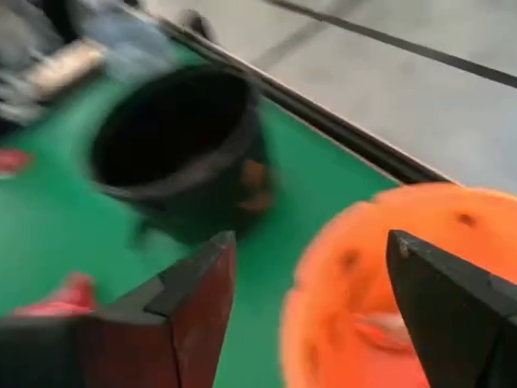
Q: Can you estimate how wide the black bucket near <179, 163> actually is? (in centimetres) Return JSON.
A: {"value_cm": 15.8}
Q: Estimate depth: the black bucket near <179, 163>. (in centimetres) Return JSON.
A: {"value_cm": 43.5}
